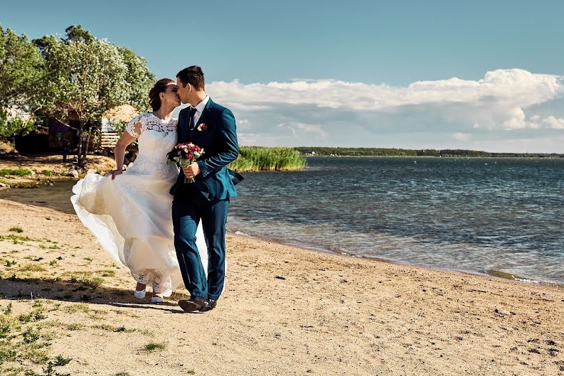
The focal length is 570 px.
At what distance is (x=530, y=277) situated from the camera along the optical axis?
12009 mm

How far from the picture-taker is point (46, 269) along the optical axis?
8.19 meters

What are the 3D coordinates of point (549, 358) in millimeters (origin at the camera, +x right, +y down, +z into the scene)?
(2755, 1759, 5935)

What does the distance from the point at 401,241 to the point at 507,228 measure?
591 cm

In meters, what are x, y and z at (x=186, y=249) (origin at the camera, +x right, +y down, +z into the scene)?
(-1.05, 0.68, 6.30)

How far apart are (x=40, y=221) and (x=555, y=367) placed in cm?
1259

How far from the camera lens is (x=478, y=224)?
70.9 ft

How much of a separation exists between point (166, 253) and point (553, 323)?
16.7ft

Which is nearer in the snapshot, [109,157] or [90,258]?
[90,258]

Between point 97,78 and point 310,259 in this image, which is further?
point 97,78

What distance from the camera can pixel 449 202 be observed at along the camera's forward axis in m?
31.5

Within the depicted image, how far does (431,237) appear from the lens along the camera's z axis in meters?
17.8

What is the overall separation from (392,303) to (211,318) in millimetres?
2922

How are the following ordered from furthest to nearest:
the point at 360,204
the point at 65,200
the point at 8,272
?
the point at 360,204 → the point at 65,200 → the point at 8,272

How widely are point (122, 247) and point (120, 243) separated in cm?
6

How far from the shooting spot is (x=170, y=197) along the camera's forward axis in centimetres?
666

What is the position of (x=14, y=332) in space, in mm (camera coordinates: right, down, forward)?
(-2498, 1355, 5325)

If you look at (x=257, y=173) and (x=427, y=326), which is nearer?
(x=427, y=326)

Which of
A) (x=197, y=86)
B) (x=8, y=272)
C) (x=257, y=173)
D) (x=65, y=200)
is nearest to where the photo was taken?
(x=197, y=86)

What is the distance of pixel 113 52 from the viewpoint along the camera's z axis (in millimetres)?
38837

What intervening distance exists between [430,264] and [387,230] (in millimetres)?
5783

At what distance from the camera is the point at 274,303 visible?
7531mm

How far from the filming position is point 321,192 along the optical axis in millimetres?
36314
